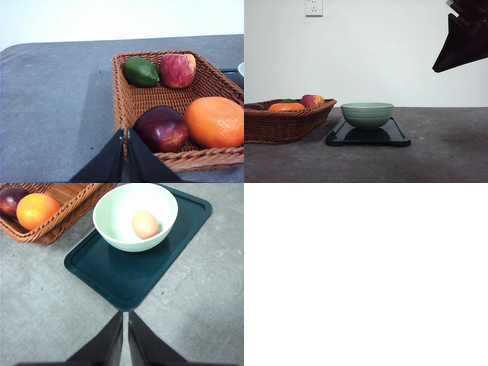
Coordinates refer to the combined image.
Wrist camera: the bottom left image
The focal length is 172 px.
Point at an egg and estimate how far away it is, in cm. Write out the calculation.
Position in the image: (144, 224)
Edge pixels: (133, 229), (155, 218)
Apparent size = √((155 − 133)² + (229 − 218)²) = 25 px
Real size ≈ 4.2 cm
Depth = focal length × real size / apparent size = 172 × 4.2 / 25 = 28.9 cm
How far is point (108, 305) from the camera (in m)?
0.270
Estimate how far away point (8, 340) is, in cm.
26.5
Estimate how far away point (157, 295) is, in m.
0.267
